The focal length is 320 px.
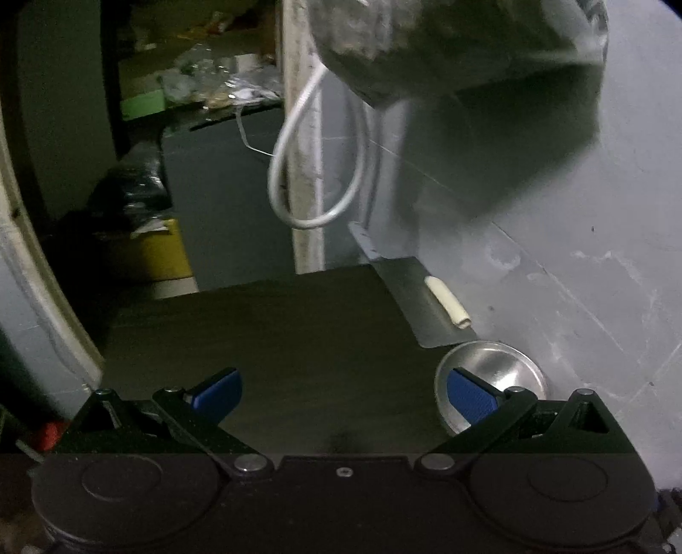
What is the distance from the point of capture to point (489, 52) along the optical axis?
159 millimetres

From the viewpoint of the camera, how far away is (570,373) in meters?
0.24

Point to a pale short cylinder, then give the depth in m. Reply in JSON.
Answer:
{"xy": [448, 303], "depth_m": 0.404}

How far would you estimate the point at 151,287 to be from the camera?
1.53 metres

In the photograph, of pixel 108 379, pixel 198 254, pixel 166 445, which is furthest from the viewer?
pixel 198 254

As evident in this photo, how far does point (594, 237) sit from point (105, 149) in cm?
201.4

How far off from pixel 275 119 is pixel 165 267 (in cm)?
105.0

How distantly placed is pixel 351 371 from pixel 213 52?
1.82 metres

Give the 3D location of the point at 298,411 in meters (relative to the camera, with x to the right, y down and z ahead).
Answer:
(-0.047, 0.119, 0.302)

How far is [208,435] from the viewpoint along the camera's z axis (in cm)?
7.0

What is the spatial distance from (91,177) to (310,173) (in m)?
1.49

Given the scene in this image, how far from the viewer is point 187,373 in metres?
0.33

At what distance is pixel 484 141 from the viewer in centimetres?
29.6

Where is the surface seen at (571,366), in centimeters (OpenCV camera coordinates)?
(21.2, 6.9, 23.8)

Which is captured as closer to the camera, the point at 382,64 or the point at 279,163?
the point at 382,64

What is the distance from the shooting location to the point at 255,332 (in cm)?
38.0

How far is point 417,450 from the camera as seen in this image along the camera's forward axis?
0.889 feet

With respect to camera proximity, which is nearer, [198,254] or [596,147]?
[596,147]
